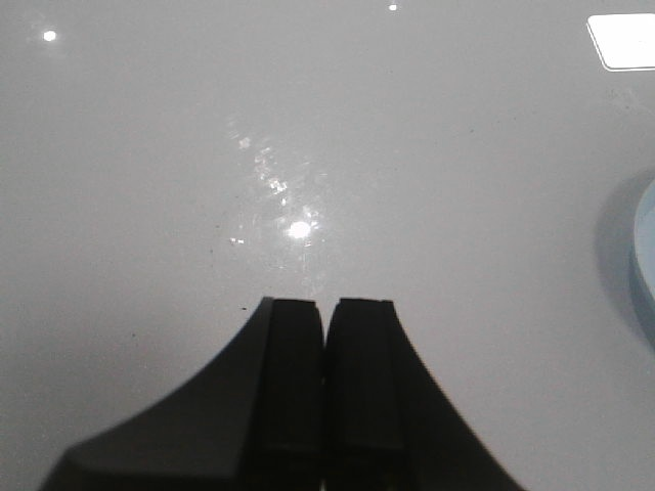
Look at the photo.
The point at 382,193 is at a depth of 38.6 centimeters.
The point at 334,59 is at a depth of 46.4 centimeters.
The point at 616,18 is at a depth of 48.0 centimeters.
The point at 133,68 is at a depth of 46.6 centimeters.
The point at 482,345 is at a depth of 32.3 centimeters.
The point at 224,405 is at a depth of 7.5 centimeters.
